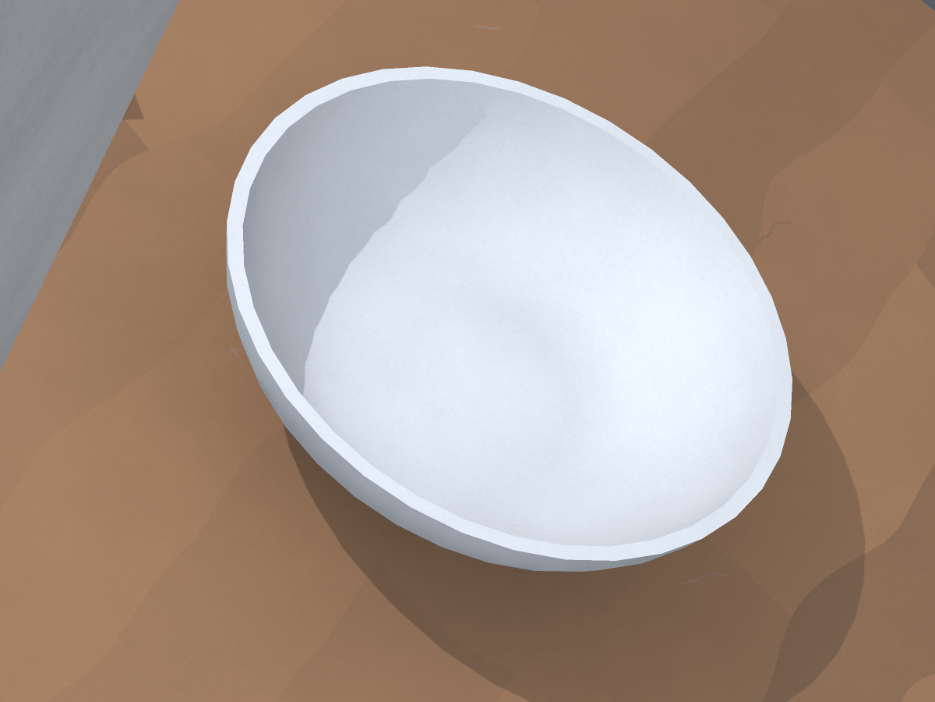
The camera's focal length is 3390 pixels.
**Question:** Checking: how far is the bowl at (504, 320) from my camera right now? Roughly is fine.
**Answer:** The depth is 65 cm.

**Question:** Pixel (506, 431) to pixel (518, 561), how far? Roughly is fine.
**Answer:** Approximately 5 cm.

**Question:** what is distance of pixel (528, 426) to the camera
Roughly is fine.
**Answer:** 64 cm, roughly.

**Question:** Pixel (518, 561): less than 94 cm from camera?
**Answer:** yes

